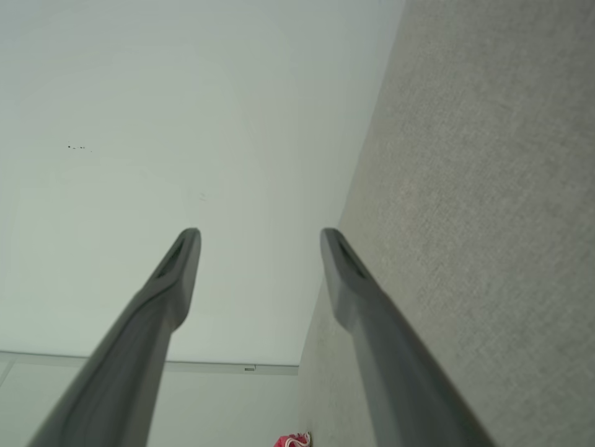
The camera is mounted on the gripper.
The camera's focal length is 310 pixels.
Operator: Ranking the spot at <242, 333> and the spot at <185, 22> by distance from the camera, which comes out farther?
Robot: the spot at <242, 333>
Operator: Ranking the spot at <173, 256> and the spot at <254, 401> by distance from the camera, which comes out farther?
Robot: the spot at <254, 401>
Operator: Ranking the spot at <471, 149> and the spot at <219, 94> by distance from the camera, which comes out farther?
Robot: the spot at <219, 94>
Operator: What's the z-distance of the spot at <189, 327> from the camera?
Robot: 35.0 inches
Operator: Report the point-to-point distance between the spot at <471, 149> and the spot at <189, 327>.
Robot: 35.1 inches
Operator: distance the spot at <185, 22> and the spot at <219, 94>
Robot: 4.7 inches
